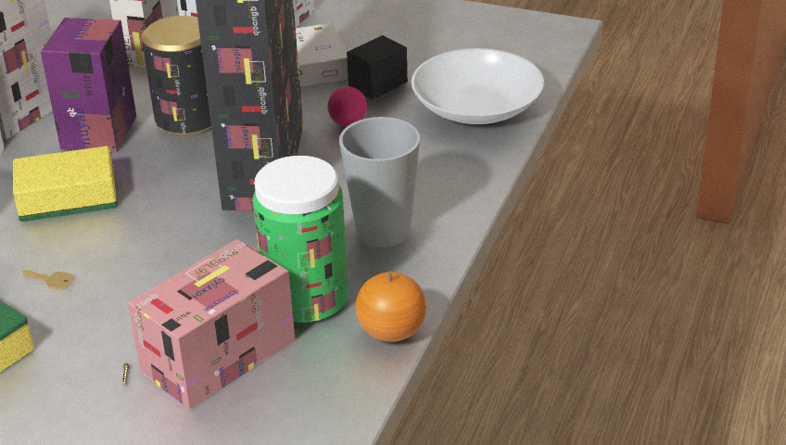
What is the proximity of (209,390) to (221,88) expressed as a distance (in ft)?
0.983

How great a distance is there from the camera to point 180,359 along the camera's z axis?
1.122 metres

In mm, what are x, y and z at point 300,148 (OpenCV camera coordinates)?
(-98, -78, 1470)

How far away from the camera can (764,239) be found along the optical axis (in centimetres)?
234.8

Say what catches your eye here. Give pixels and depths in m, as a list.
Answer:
- box [212,322]: 1.129 m
- can [176,75]: 1.449 m

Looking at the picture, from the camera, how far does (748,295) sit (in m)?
2.231

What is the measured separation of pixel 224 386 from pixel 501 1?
2040 mm

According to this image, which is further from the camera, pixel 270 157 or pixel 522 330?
pixel 522 330

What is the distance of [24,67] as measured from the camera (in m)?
1.488

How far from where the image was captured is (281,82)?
1.345m

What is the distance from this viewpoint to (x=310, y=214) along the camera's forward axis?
116.9cm

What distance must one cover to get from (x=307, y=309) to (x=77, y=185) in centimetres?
29.8

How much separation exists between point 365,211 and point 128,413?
0.297 meters

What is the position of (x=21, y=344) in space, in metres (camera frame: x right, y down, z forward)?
(-0.323, 0.106, 1.204)

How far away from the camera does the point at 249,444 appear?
44.07 inches

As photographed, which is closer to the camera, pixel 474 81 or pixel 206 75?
pixel 206 75

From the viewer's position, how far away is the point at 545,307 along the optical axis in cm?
222.1
